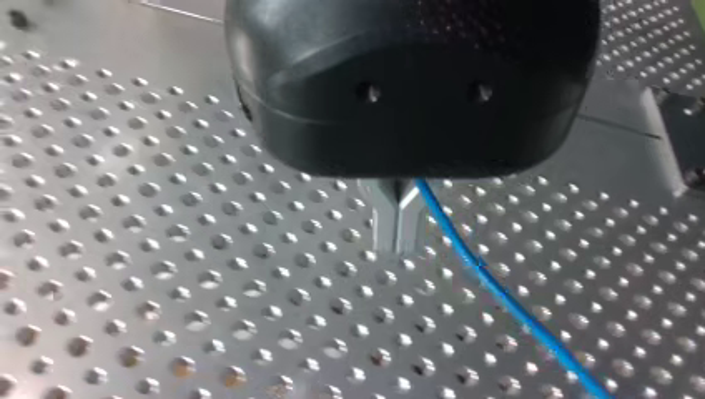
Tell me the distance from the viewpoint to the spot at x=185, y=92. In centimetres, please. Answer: about 28.9 cm
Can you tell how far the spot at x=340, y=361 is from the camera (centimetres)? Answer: about 21.8 cm
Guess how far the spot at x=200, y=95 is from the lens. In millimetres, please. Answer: about 290 mm
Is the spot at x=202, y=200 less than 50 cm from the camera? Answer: yes
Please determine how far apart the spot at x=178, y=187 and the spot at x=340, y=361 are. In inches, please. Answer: about 4.6 in
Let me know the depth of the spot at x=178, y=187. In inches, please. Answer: about 9.9 in
